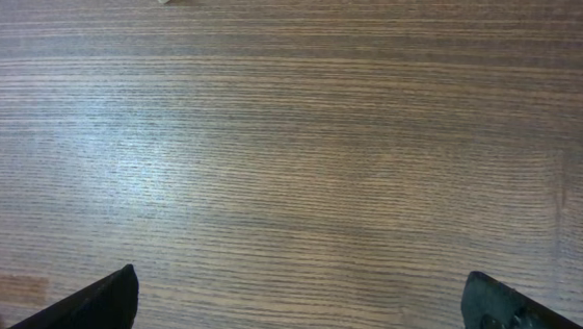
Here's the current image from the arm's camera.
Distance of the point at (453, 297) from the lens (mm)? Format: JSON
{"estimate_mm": 174}
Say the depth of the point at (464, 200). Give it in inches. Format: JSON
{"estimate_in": 7.0}
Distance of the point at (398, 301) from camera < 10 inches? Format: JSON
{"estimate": true}
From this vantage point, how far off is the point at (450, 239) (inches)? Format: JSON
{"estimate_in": 7.0}
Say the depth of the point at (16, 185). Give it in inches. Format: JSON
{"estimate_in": 8.6}
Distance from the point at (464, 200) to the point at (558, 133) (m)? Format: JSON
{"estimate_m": 0.061}
